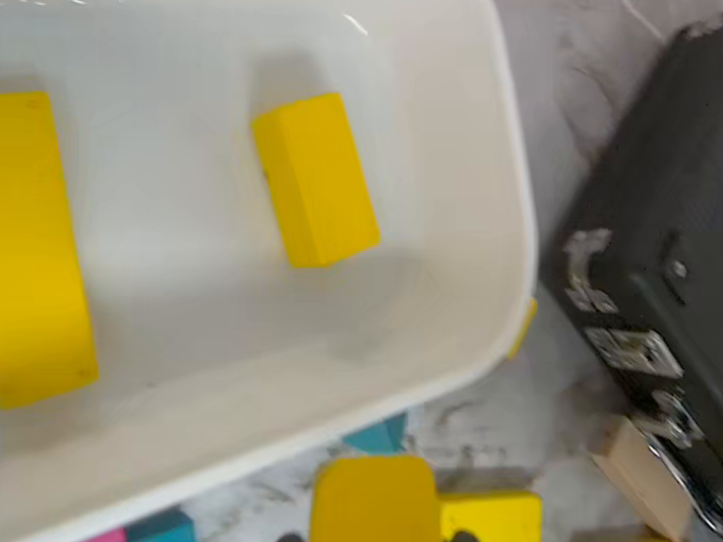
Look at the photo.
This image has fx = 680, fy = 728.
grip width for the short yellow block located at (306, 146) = 3.5 cm
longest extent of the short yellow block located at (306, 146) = 5.6 cm
